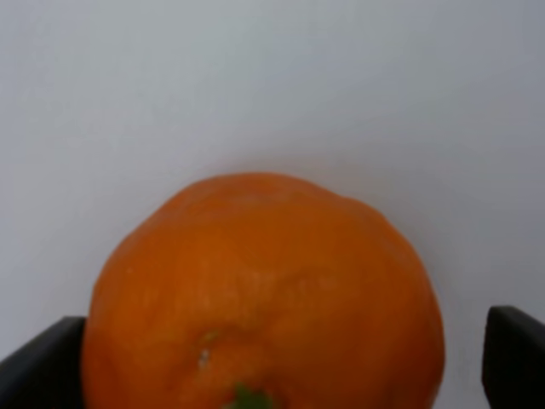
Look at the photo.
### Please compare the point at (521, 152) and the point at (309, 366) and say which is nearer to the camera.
The point at (309, 366).

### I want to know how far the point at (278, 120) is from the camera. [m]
0.123 metres.

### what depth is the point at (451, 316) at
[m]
0.137 metres.

